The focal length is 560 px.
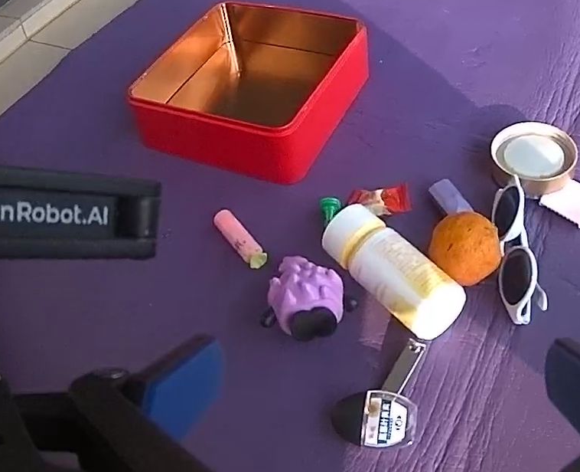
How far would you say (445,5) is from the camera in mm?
662

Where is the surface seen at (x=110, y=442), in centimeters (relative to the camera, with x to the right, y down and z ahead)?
(-2.5, 2.8, 7.1)

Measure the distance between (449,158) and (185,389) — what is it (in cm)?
42.9

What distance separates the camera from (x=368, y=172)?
1.629ft

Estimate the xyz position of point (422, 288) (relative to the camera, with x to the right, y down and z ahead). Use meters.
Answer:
(0.086, 0.035, 0.366)

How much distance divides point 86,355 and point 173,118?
0.716 feet

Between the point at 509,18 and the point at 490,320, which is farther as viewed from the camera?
the point at 509,18

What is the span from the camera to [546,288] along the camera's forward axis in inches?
15.73

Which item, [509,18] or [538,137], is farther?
[509,18]

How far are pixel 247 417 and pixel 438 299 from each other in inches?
5.92

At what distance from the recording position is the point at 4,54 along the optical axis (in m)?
0.77

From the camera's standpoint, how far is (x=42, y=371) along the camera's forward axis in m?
0.41

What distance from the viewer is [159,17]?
2.398ft

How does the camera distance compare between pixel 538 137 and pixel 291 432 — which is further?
pixel 538 137

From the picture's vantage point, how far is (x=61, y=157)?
0.57m

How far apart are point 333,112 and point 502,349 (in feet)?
0.87

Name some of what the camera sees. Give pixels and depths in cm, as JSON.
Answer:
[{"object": "nail clipper", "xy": [382, 407], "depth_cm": 34.3}]

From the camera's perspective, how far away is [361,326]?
40.4cm
